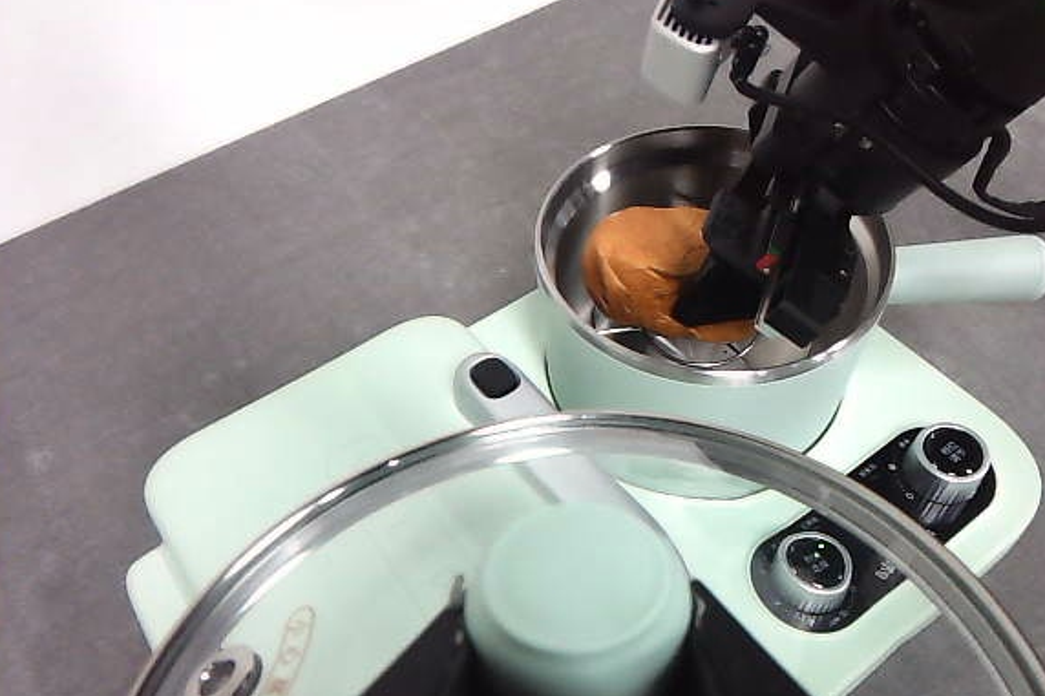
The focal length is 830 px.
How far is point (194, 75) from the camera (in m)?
0.592
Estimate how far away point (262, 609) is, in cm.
16.9
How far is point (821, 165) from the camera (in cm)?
31.5
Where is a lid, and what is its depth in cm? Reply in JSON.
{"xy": [380, 547], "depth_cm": 34.4}
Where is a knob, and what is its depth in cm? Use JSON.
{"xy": [812, 561], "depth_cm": 34.7}
